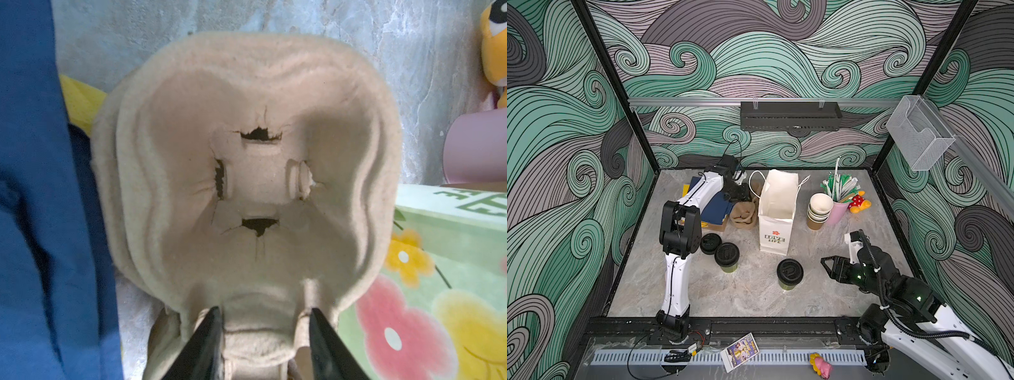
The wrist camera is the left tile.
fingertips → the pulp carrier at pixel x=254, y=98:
0.086 m.
